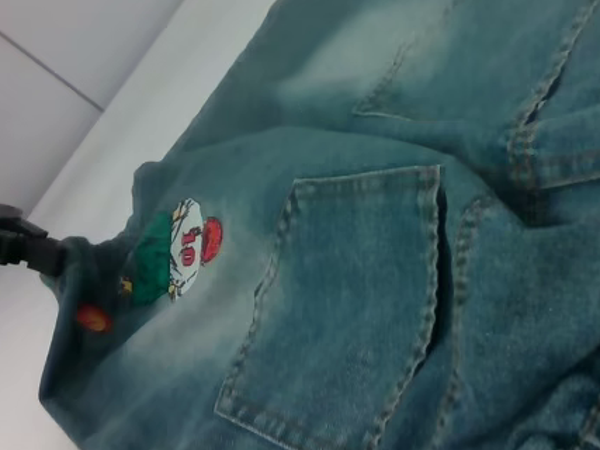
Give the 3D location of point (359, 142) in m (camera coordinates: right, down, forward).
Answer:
(0.025, -0.035, 0.360)

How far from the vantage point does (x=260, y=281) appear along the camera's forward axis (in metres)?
0.394

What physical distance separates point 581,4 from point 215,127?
32.3cm

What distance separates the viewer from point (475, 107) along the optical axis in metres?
0.360

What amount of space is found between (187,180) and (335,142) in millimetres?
171

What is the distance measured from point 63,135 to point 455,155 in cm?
70.3

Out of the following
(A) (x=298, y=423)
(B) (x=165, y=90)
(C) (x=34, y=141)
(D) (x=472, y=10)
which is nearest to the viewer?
(A) (x=298, y=423)

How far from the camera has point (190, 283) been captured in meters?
0.467

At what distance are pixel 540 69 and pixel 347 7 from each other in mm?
239

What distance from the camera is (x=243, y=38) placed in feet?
2.336

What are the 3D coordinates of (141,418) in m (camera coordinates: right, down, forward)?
(-0.076, 0.093, 0.426)

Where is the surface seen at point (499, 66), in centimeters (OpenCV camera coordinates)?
(8.7, -6.9, 36.5)

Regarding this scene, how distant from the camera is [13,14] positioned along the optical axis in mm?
895

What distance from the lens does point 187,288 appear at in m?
0.469

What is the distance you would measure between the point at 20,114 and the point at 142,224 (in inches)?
15.29

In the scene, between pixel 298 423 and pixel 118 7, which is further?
pixel 118 7

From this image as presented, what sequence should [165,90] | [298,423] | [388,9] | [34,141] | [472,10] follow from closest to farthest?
[298,423]
[472,10]
[388,9]
[165,90]
[34,141]

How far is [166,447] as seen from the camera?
380 millimetres

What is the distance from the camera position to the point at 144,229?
566 mm

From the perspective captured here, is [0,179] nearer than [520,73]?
No

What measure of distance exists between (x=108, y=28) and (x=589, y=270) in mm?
807

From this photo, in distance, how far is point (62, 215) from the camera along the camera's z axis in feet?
2.614

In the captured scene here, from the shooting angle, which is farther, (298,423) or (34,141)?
(34,141)
